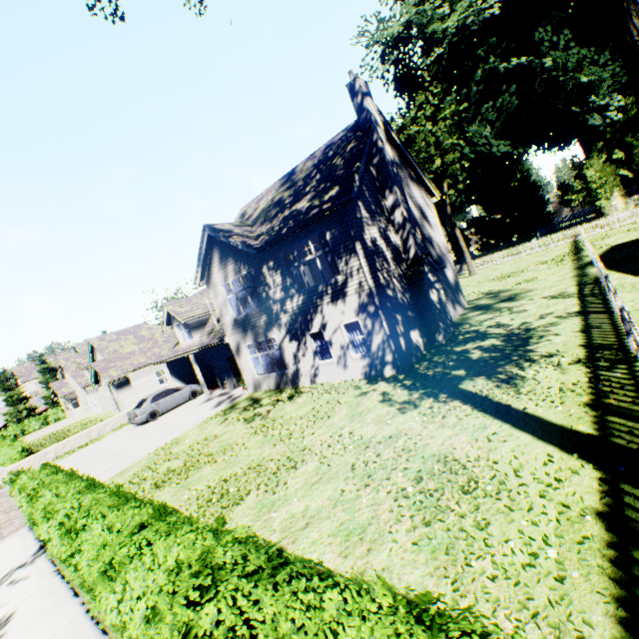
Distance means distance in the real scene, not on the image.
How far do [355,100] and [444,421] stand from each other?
45.0 feet

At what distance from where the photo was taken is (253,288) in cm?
1650

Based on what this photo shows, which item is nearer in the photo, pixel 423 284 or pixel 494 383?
pixel 494 383

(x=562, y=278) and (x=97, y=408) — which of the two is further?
(x=97, y=408)

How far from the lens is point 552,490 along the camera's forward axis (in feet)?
15.9

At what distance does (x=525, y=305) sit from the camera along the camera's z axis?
15.5 m

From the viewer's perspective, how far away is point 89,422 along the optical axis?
30984mm

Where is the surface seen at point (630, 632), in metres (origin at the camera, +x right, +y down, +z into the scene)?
(2.95, 2.97, 3.04)

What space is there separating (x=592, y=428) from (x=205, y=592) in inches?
263

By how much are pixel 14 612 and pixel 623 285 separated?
21.1 meters

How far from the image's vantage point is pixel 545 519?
4441 millimetres

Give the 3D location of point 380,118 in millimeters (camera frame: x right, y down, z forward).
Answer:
(2934, -9613, 15266)

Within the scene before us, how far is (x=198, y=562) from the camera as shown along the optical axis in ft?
11.2

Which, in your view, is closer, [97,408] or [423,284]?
[423,284]

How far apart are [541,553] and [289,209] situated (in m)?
14.2

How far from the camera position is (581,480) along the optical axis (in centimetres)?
484

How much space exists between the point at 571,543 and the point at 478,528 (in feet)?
3.57

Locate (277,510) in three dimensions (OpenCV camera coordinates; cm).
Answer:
(-91, 411, 686)

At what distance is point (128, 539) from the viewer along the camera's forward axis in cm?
438

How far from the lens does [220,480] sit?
9.12 meters

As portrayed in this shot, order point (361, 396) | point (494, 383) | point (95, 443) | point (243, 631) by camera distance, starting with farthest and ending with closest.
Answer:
point (95, 443), point (361, 396), point (494, 383), point (243, 631)

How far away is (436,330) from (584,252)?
1761cm

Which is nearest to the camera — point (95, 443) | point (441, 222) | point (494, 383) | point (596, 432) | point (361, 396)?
point (596, 432)
